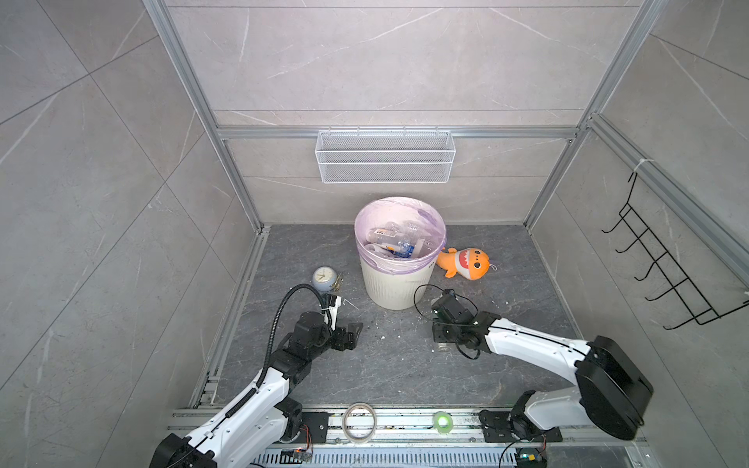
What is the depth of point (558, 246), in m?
1.098
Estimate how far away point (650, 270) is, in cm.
71.6
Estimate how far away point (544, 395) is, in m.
0.623
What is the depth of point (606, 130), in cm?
82.6
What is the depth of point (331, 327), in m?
0.735
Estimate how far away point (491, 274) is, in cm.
106.6
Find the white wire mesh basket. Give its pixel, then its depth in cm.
(357, 160), 95.2 cm
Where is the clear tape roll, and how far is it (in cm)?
(359, 424), 77.0 cm
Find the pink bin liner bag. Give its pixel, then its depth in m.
(394, 235), 0.849 m
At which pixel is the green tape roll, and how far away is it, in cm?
(443, 422), 76.6 cm
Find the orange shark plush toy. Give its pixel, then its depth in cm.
(470, 264), 99.9 cm
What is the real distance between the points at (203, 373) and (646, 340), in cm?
126.4
